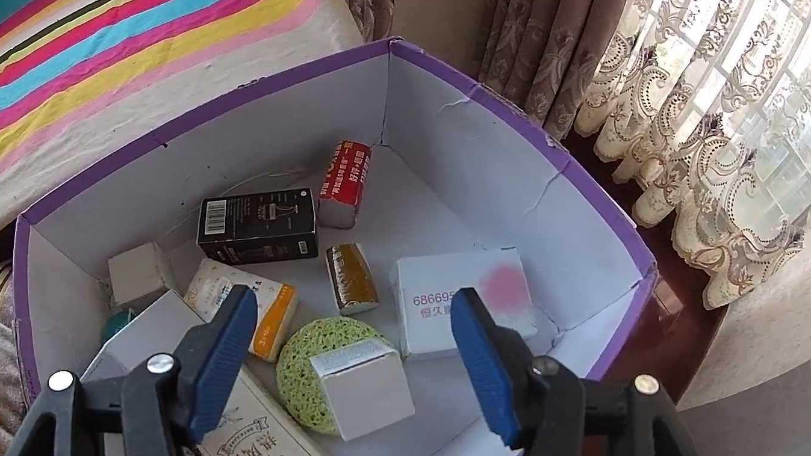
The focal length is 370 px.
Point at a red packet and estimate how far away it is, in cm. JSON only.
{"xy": [347, 181], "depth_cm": 26.9}
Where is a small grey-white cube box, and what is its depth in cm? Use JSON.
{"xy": [365, 388], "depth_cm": 16.5}
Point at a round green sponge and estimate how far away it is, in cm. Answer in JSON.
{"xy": [298, 373], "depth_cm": 21.1}
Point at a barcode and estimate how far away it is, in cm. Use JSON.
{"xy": [215, 216], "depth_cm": 24.9}
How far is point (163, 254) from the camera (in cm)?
25.1
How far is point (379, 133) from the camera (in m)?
0.331
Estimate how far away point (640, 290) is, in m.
0.148
